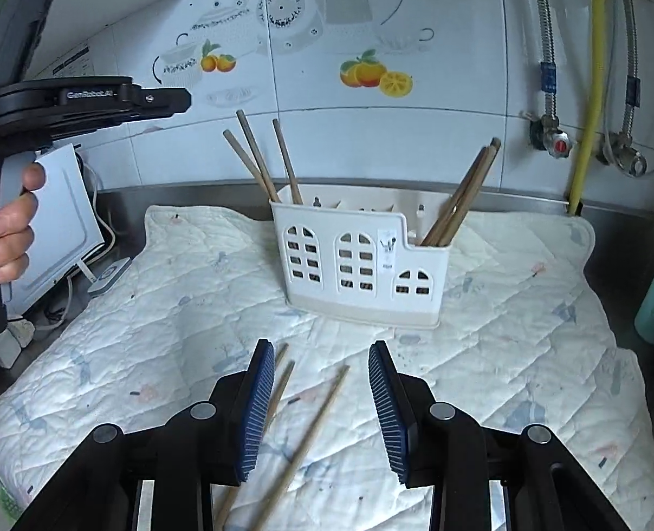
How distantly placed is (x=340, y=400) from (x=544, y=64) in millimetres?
462

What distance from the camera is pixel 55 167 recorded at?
18.28 inches

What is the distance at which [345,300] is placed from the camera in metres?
0.38

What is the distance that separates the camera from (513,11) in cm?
29.1

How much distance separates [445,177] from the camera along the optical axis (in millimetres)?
453

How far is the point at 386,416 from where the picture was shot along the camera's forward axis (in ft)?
0.29

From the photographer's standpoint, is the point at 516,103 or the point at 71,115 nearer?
the point at 71,115

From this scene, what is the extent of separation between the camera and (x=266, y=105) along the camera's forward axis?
0.46 m

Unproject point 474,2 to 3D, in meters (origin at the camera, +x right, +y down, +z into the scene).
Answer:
(0.196, -0.342, 0.302)

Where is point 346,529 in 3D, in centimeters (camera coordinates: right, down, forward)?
(1.6, 19.7, 19.1)

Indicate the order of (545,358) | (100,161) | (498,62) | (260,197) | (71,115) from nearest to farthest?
(71,115)
(545,358)
(498,62)
(260,197)
(100,161)

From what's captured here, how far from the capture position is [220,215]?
1.789 feet

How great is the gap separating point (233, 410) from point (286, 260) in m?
0.32

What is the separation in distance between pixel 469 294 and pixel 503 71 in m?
0.31

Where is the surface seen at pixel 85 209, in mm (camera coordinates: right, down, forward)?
(-500, -118, 553)

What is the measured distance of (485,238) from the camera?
0.44 m

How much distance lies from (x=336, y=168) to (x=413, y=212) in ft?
0.57

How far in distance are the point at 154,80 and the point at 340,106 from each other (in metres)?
0.34

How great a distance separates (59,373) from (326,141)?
50.5cm

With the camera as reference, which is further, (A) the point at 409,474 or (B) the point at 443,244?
(B) the point at 443,244

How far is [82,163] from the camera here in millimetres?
557

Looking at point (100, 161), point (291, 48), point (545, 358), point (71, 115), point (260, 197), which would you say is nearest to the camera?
point (71, 115)

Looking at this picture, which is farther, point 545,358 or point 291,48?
point 291,48
